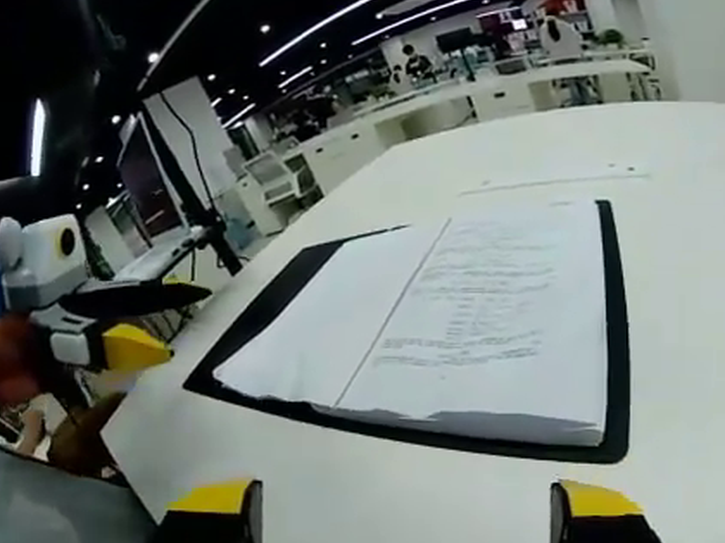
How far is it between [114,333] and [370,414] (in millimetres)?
182

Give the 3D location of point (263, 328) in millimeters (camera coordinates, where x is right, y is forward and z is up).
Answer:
(-128, 453, -70)

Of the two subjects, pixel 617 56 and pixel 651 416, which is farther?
pixel 617 56

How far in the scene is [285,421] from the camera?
284 millimetres

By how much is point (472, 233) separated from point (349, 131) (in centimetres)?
256.1

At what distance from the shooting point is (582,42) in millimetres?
3090

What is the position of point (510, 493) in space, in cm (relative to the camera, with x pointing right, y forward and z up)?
(7.6, 15.2, -11.4)

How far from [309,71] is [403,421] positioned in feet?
20.194

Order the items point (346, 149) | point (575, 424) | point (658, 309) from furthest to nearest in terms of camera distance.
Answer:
point (346, 149)
point (658, 309)
point (575, 424)

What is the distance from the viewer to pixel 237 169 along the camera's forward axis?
12.050ft

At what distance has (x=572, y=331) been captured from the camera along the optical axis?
0.213 metres

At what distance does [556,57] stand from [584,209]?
4289mm

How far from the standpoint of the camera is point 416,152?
3.177ft

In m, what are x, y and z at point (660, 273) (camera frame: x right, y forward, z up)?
(0.240, 0.226, 0.010)

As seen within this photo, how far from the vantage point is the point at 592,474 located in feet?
0.448

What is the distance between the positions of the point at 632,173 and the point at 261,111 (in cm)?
575.2

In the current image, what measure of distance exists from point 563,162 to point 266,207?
333.9 centimetres

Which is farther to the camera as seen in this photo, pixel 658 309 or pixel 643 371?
pixel 658 309

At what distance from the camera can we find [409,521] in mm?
164

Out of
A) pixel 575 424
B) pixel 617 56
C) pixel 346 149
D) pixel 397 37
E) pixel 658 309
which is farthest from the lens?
pixel 397 37

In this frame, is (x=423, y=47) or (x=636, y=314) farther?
(x=423, y=47)

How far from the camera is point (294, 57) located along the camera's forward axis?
5.127 m

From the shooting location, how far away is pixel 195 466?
283 mm
